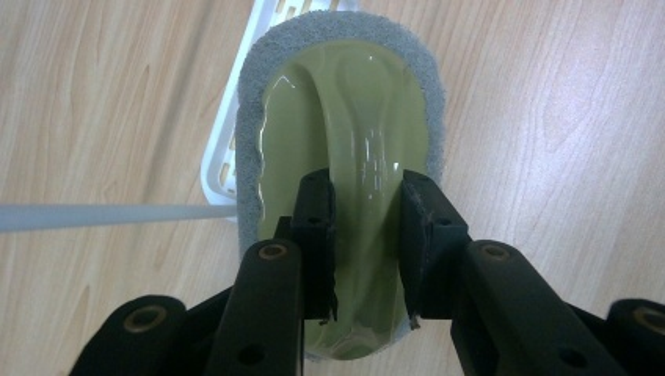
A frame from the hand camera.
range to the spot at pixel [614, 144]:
19.0 centimetres
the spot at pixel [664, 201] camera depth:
18.4 centimetres
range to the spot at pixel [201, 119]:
24.6 centimetres
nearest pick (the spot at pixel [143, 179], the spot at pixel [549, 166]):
The spot at pixel [549, 166]
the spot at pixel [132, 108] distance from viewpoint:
25.8 centimetres
